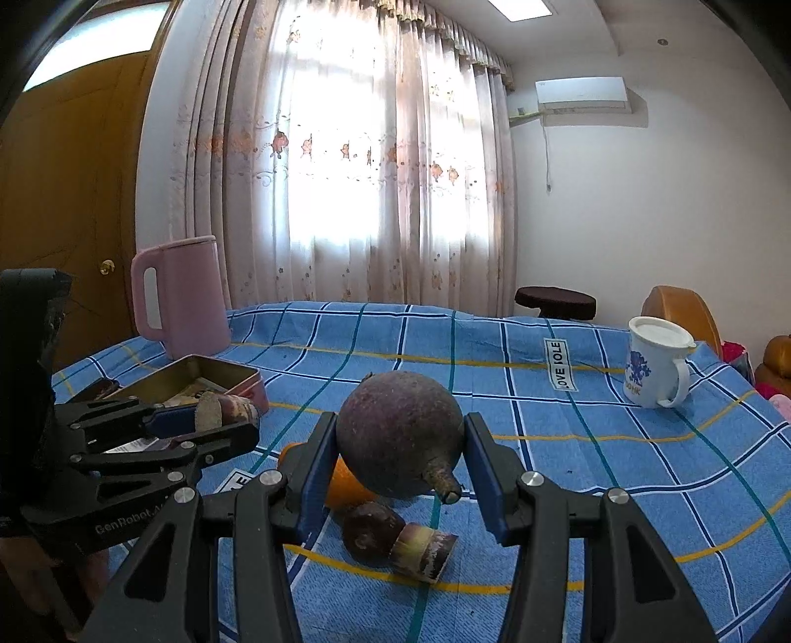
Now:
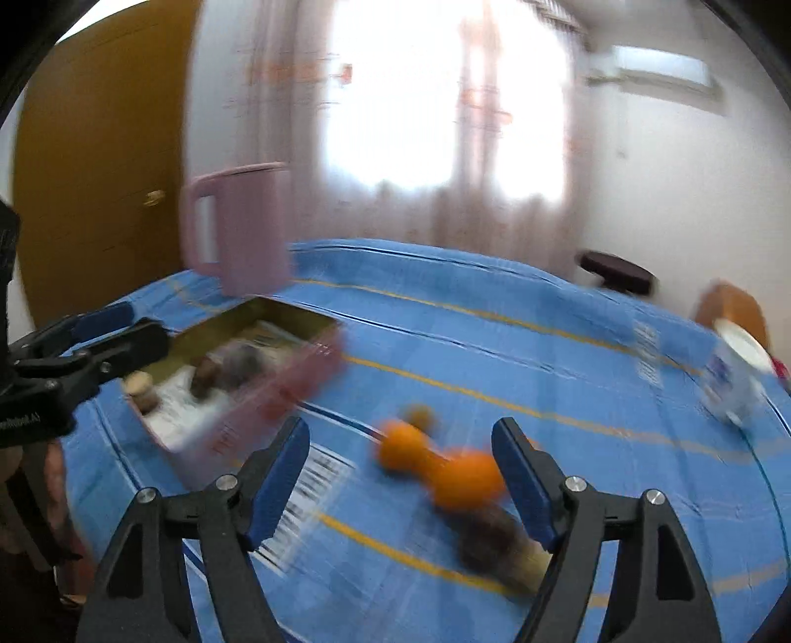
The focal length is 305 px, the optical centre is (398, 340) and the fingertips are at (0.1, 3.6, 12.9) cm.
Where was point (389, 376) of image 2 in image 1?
[304, 414]
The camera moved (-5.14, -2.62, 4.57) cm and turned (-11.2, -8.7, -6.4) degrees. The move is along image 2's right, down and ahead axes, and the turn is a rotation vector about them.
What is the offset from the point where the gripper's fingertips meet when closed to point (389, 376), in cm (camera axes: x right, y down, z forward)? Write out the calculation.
Same point in image 1: (304, 414)
Lens distortion: too large to triangulate
Depth ≈ 28.6 cm
Right of the camera = (x - centre x) × depth / focal length = (389 - 398) × 28.6 / 305 = -0.8 cm
Down from the camera = (y - centre y) × depth / focal length = (376 - 340) × 28.6 / 305 = 3.4 cm
Offset = (right, down, depth) - fingertips = (-0.8, 3.4, 28.6) - (0.1, 3.6, 12.9) = (-0.9, -0.2, 15.7) cm
Between the fingers? no
